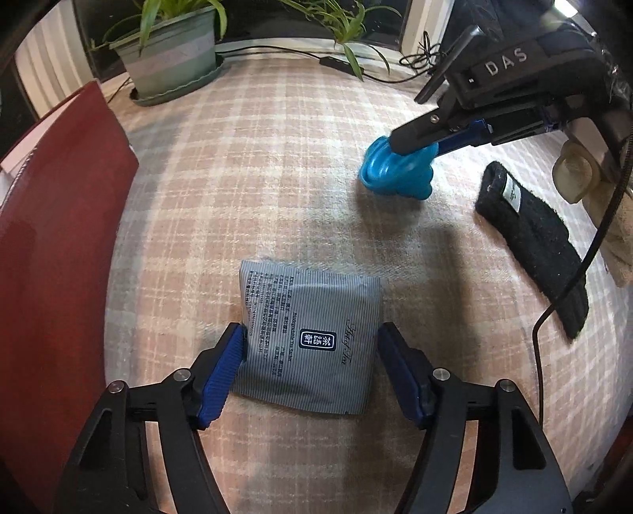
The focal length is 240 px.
Question: which is nearer, point [309, 290] or point [174, 150]
Answer: point [309, 290]

Question: which is nearer, point [135, 111] or the sachet near [309, 340]
Answer: sachet near [309, 340]

Question: which is nearer, point [393, 212] or point [215, 102]
Answer: point [393, 212]

Question: which is nearer, point [435, 243] or point [344, 339]
Answer: point [344, 339]

Question: how far between the sachet near [309, 340] and point [309, 290]
Measure in mm.
Answer: 24

Question: Please compute the straight-line distance between point [344, 339] and point [174, 150]. Measure in mm.
Answer: 211

